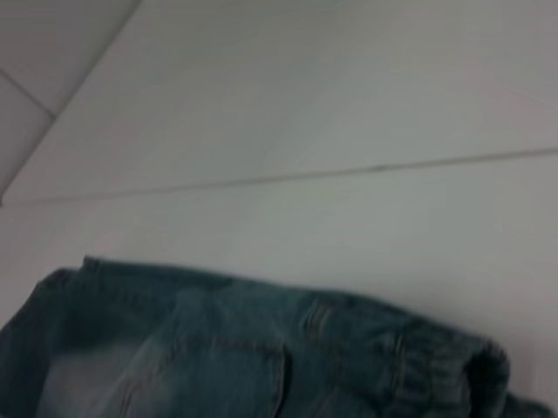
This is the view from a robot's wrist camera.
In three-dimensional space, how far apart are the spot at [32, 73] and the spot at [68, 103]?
Measured in 3D, the distance from the spot at [32, 73] to the spot at [68, 103] is 7.9 cm.

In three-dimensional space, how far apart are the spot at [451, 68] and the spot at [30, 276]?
Measured in 3D, the distance from the spot at [451, 68] to the spot at [30, 276] is 54.8 cm.

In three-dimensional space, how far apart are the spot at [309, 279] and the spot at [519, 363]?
Measured in 3D, the distance from the spot at [309, 279] to the spot at [519, 363] is 16.5 cm.

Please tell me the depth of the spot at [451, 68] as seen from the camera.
The spot at [451, 68] sits 47.3 cm from the camera.

